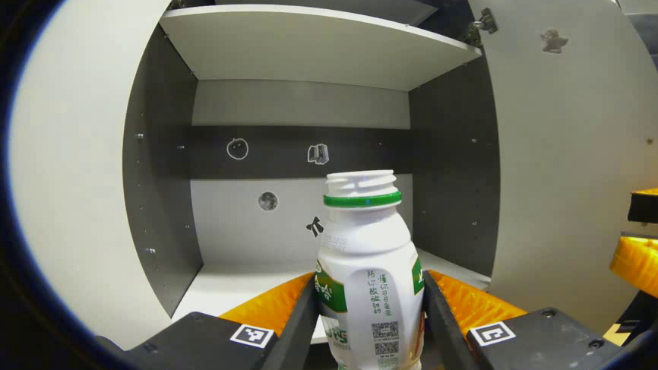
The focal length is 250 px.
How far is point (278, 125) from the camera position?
0.47m

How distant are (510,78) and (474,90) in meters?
0.09

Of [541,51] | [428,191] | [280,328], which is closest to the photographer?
[280,328]

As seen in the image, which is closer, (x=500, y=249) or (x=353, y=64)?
(x=500, y=249)

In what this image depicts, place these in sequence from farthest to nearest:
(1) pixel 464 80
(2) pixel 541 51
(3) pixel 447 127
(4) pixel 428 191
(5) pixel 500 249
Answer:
(4) pixel 428 191
(3) pixel 447 127
(1) pixel 464 80
(5) pixel 500 249
(2) pixel 541 51

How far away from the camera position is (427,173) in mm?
499

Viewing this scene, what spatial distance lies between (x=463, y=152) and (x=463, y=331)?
383 mm

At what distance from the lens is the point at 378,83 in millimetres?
491

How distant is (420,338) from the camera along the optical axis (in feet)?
0.38

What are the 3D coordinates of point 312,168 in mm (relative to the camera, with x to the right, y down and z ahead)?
(-34, -38, 497)

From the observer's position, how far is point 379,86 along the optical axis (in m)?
0.51

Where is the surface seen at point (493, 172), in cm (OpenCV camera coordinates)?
(25.2, -1.6, 31.3)

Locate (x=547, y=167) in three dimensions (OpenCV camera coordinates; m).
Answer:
(0.268, -0.016, 0.211)

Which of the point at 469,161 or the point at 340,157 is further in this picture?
the point at 340,157

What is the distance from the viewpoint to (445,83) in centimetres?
40.1

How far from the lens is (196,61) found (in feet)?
1.12

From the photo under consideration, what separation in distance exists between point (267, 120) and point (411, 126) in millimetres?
332

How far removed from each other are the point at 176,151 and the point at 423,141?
1.642 ft

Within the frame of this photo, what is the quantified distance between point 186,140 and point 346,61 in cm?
34.9

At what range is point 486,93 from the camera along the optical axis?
30.1 centimetres

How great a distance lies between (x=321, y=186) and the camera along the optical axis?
0.50 metres

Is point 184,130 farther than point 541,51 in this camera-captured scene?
Yes

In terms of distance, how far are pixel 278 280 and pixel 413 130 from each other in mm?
474
